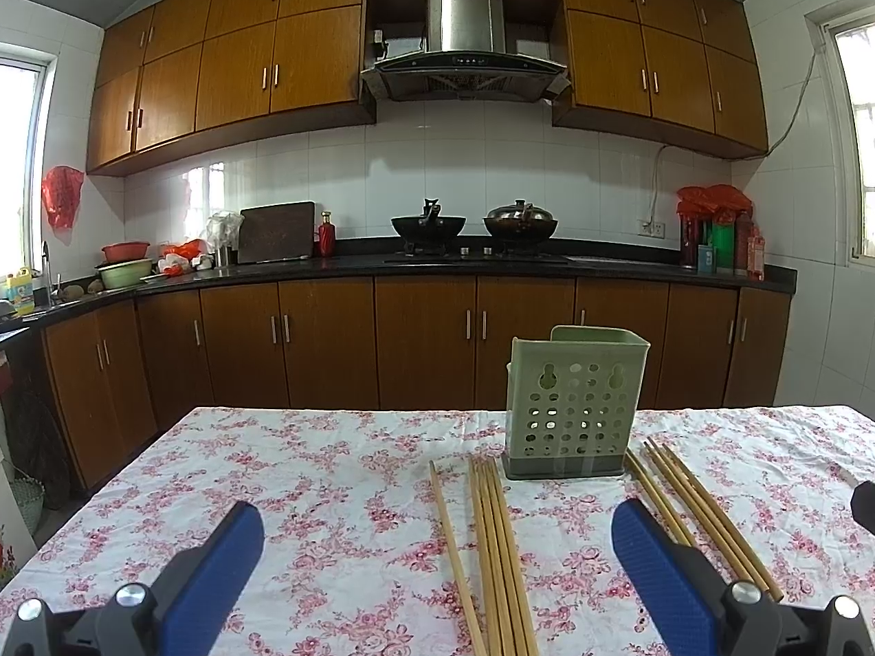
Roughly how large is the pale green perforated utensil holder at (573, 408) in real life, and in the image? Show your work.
Actual size ≈ 15.9 cm
Opposite edges: (570, 478), (580, 326)
Size in pixels = √((580 − 570)² + (478 − 326)²) = 152 px
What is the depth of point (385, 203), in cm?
195.8
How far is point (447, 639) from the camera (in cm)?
23.4
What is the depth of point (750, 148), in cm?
146.2
